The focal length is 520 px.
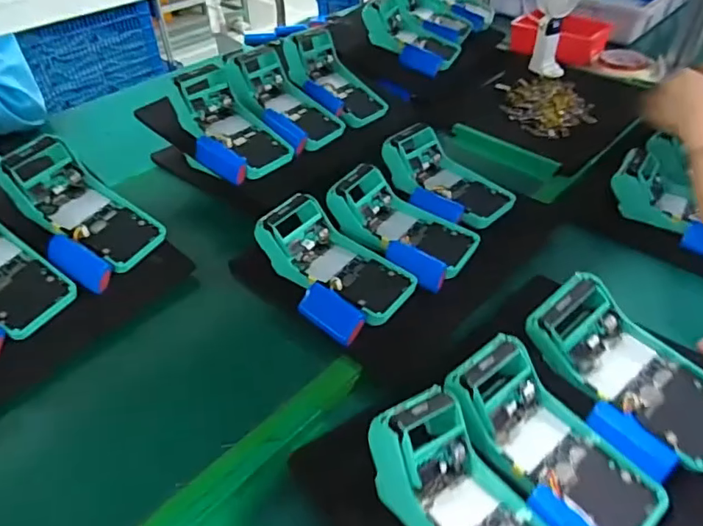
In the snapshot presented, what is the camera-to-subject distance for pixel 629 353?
1.558 feet

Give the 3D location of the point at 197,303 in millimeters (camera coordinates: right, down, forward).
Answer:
(-176, 47, 599)

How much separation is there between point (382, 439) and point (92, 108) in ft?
2.954

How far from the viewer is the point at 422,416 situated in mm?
374

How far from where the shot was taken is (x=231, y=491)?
0.418m

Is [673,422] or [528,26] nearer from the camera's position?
[673,422]

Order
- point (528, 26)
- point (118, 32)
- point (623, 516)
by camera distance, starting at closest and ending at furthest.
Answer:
point (623, 516)
point (528, 26)
point (118, 32)

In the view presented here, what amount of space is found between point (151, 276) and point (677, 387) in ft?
1.714

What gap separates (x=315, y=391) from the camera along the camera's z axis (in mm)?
479

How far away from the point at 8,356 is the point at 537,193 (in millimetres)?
644

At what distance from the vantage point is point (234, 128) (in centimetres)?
70.0

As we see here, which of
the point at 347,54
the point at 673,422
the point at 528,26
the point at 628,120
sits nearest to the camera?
the point at 673,422

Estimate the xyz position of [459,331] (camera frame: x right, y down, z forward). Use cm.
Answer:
(10.6, 6.8, 51.6)

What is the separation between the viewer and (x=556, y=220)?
0.665 m

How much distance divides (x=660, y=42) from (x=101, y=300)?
4.204ft

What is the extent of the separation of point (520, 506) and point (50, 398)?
0.432 meters

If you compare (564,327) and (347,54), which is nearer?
(564,327)

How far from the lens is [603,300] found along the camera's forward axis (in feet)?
1.529

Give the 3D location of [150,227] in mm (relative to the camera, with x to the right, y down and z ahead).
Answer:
(-228, -40, 593)

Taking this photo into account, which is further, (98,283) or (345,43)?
(345,43)

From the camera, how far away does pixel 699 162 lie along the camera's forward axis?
57.7cm

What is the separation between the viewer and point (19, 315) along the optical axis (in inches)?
19.89

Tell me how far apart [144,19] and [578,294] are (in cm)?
242.3
